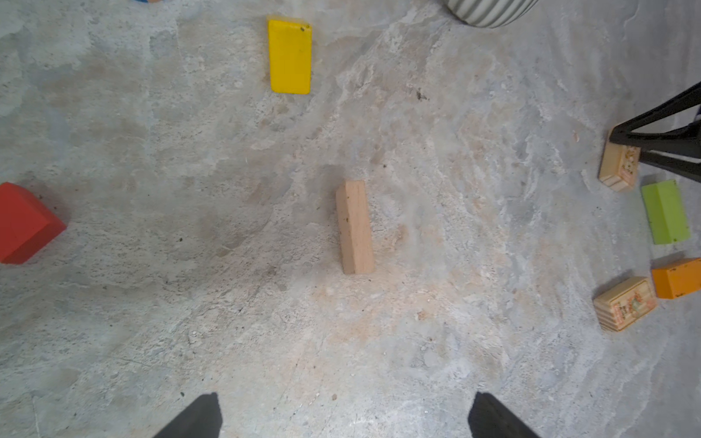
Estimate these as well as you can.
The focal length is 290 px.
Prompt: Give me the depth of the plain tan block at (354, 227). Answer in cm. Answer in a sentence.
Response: From the viewpoint of this photo, the plain tan block at (354, 227) is 19.4 cm away.

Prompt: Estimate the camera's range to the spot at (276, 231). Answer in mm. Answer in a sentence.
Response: In camera coordinates, the spot at (276, 231) has a depth of 209 mm.

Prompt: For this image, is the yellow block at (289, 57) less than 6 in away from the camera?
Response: nope

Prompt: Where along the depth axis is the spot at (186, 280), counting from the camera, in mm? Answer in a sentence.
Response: The camera is separated from the spot at (186, 280) by 188 mm.

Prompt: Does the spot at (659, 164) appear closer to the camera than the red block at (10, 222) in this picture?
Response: nope

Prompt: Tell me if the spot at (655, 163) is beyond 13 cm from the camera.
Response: yep

